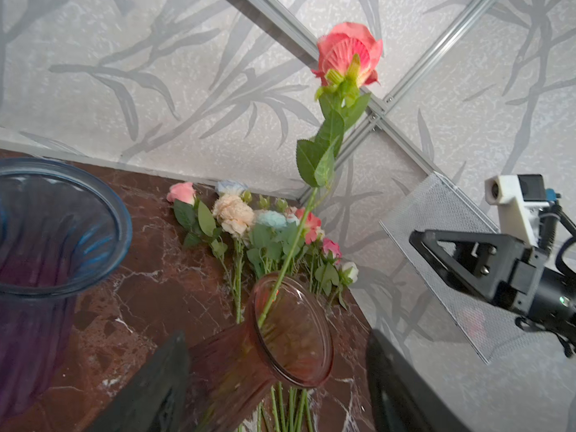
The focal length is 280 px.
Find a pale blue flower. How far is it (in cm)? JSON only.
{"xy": [270, 218], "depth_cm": 58.1}
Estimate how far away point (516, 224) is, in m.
0.298
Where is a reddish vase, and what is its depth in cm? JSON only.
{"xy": [248, 358], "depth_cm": 24.7}
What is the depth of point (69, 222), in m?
0.214
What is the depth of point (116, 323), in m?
0.361
